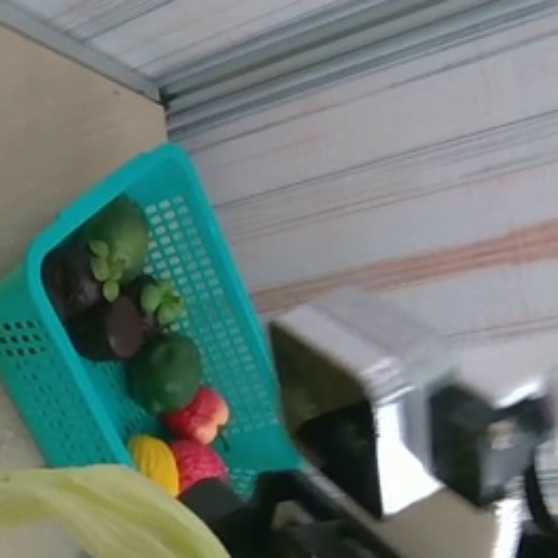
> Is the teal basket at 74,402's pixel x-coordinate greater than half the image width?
no
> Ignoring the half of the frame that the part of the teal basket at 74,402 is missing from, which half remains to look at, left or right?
left
